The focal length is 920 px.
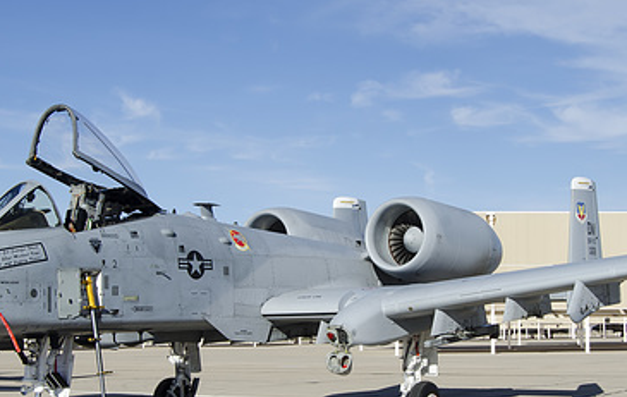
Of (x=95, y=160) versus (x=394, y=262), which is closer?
(x=95, y=160)

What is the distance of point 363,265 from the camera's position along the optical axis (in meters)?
16.5

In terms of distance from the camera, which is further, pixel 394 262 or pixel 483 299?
pixel 394 262

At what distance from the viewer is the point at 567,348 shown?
56039mm

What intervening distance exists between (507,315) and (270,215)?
19.0 feet

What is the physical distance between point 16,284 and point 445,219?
23.0ft

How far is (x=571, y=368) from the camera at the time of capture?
31333 mm

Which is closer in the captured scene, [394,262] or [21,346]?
[21,346]

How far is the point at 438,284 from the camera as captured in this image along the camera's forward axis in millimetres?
12995

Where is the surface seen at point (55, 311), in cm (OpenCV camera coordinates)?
(-323, 143, 1156)

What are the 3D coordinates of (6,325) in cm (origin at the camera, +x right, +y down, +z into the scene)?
(-369, 153, 1106)

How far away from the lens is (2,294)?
36.4ft

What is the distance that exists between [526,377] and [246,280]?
15.8m

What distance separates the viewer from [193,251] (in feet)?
43.9

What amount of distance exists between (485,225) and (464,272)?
108 centimetres

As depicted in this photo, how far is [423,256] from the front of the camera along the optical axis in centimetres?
1481

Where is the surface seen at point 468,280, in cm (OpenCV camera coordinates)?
(218, 116, 1285)

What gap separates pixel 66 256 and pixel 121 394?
11928 millimetres

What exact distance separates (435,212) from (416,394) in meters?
3.17

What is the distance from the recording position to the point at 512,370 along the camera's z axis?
103ft

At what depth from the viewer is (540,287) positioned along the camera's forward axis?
12365 millimetres
